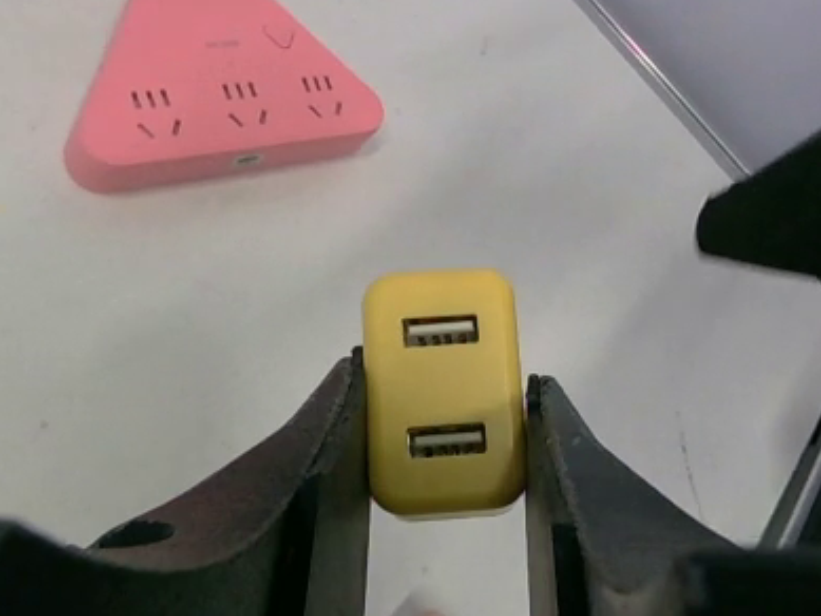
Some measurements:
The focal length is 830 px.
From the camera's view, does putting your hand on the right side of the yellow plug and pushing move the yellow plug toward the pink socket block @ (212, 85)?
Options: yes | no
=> yes
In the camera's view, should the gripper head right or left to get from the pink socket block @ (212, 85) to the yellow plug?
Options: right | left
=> right
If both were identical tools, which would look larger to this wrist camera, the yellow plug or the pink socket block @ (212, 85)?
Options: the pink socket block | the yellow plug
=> the yellow plug
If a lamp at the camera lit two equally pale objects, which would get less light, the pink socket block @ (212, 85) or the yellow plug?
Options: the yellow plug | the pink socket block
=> the pink socket block
